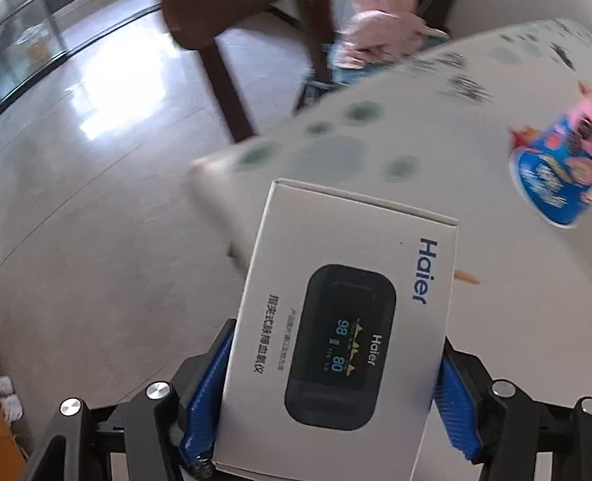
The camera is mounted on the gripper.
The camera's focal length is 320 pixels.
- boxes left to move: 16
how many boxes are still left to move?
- there are 16 boxes left to move.
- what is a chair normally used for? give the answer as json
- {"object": "chair", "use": "sitting on"}
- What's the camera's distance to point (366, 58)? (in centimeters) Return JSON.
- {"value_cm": 73.3}
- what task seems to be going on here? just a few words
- gripper holding a small product box
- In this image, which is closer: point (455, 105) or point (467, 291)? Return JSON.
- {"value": "point (467, 291)"}
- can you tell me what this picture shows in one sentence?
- a black and blue gripper is holding a white haier box with a dark device pictured on it, next to a table with a patterned white cover and a blue cup-like container on it.
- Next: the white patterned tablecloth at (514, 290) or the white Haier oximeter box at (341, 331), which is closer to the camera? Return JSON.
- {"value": "white Haier oximeter box"}
